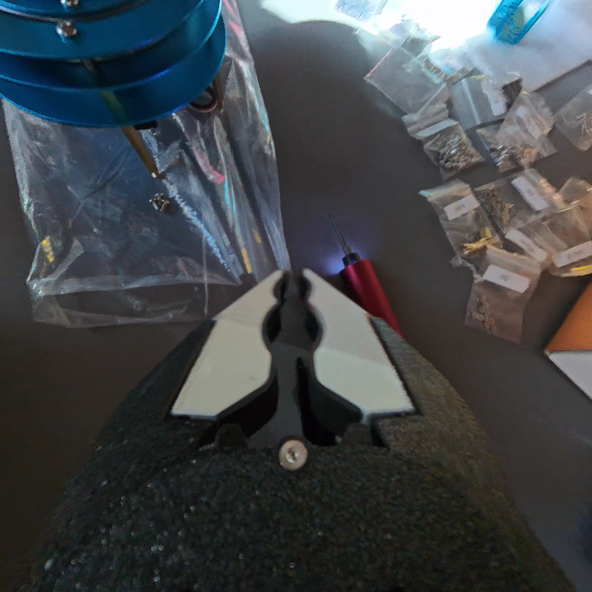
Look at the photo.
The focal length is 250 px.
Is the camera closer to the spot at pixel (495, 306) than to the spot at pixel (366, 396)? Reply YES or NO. NO
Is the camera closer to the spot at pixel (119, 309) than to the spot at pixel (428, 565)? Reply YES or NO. NO
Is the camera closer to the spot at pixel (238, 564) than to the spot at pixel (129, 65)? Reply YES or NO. YES
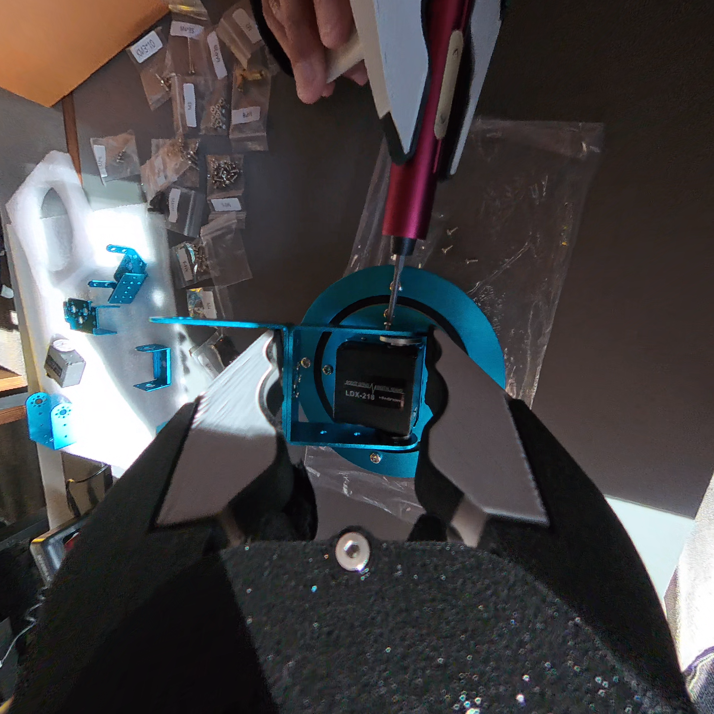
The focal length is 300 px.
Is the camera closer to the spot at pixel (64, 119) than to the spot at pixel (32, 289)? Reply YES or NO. YES
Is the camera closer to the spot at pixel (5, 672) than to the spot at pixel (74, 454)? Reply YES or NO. NO
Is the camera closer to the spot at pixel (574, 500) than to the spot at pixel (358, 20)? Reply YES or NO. YES
